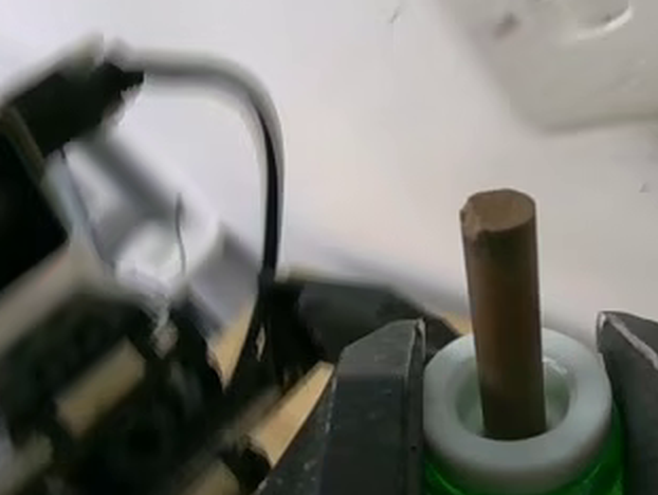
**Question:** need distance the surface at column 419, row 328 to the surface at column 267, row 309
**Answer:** About 10.8 centimeters.

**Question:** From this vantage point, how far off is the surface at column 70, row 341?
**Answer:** About 17.4 centimeters.

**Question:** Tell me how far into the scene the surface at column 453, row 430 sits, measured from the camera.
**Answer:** About 8.4 centimeters.

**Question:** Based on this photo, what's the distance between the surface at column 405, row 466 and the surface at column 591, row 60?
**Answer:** About 13.9 centimeters.

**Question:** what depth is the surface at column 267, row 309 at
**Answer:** About 19.8 centimeters.

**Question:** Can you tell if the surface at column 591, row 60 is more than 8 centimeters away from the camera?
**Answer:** Yes.

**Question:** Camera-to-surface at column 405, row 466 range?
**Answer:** About 6.8 centimeters.

